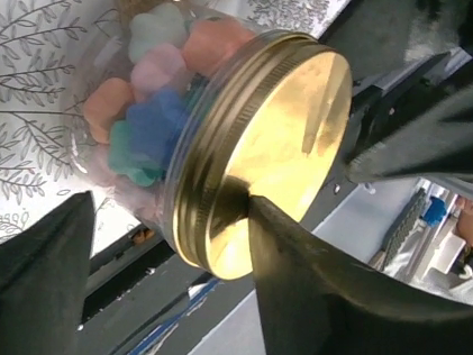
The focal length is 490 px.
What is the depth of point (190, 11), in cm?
16.8
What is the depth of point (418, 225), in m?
1.066
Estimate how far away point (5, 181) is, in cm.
16.1
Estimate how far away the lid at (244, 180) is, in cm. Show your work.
True size: about 7.3 cm
Edges: (196, 264), (324, 46)
Size in the image = sqrt((324 - 196)^2 + (264 - 46)^2) = 253 px
Distance from the camera = focal length * true size / size in the image = 490 * 7.3 / 253 = 14.1 cm
